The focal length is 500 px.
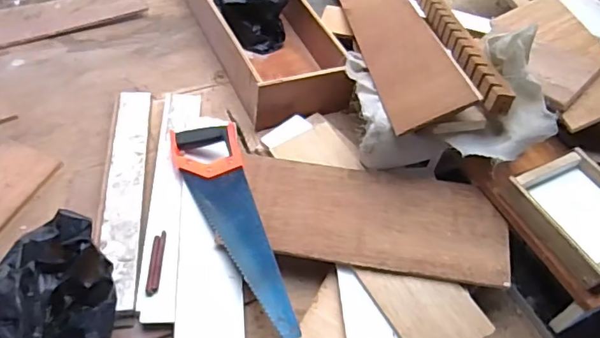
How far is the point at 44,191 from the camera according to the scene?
900mm

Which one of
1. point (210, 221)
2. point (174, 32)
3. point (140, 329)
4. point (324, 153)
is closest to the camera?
point (140, 329)

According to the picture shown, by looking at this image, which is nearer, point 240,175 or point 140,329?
point 140,329

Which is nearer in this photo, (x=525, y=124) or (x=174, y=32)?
(x=525, y=124)

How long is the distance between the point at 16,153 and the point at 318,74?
58.7 centimetres

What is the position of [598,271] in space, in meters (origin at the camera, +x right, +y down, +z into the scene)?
(0.408, 0.141, 0.689)

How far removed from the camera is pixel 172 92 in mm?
1057

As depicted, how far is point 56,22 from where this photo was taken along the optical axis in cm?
119.5

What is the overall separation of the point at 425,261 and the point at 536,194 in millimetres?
276

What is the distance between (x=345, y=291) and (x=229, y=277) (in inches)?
7.16

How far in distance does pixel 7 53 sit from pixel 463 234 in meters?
1.036

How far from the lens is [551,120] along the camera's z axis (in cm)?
77.0

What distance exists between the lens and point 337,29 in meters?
1.154

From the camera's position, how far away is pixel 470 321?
28.82 inches

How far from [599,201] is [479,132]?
217 mm

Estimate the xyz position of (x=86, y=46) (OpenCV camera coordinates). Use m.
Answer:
(-0.496, -0.284, 1.168)

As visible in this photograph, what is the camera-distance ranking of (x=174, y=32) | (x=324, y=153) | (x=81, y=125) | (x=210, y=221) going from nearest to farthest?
(x=210, y=221), (x=324, y=153), (x=81, y=125), (x=174, y=32)

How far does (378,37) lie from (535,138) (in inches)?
15.76

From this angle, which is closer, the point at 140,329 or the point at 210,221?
the point at 140,329

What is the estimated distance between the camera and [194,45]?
1.196 meters

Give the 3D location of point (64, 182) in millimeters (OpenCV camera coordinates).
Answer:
(-428, 24, 916)

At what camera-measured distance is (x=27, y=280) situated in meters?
0.664

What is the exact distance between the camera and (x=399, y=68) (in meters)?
0.921
